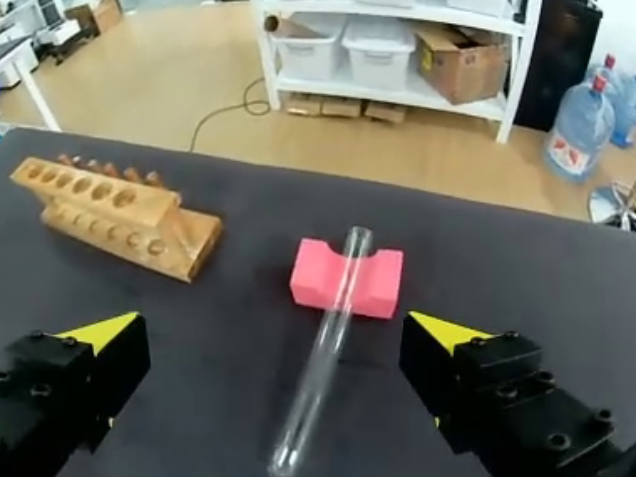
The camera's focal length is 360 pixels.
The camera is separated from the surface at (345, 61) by 1.5 m.
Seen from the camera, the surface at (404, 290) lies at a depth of 0.3 m.
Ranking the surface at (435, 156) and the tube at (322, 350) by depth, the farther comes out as the surface at (435, 156).
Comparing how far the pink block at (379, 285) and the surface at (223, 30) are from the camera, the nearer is the pink block at (379, 285).
